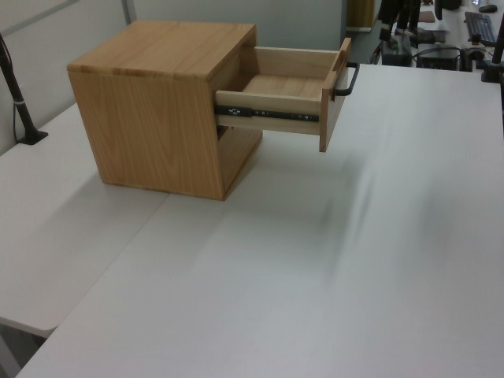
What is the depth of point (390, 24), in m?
0.980
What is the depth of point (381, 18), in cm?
96.0
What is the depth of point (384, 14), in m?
0.975
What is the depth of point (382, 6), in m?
0.949
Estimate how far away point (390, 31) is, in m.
0.987
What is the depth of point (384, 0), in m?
0.942
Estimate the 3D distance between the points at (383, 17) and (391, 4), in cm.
3.0
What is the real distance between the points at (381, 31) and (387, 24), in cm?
2.0
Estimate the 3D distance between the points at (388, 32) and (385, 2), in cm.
6.7
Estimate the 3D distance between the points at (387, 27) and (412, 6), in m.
0.103
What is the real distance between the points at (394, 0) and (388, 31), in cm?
7.0
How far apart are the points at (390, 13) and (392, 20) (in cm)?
2.5
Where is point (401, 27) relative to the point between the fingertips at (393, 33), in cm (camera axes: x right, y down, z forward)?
2.5, -2.3, 2.7
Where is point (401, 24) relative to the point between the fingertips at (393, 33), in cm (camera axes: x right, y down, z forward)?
2.5, -2.7, 2.5
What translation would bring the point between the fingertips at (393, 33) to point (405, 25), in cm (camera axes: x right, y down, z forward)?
3.3, -2.3, 1.9
